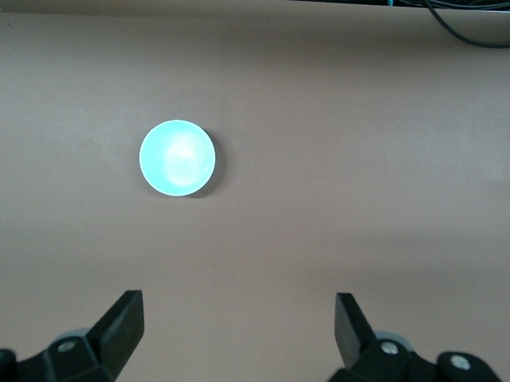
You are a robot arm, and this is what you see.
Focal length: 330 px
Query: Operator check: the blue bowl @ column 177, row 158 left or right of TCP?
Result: left
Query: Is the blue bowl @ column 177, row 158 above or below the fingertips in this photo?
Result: above
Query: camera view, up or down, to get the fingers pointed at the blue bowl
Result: up
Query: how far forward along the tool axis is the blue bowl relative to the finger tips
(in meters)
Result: 0.398
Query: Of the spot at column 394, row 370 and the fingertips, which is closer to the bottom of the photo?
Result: the spot at column 394, row 370
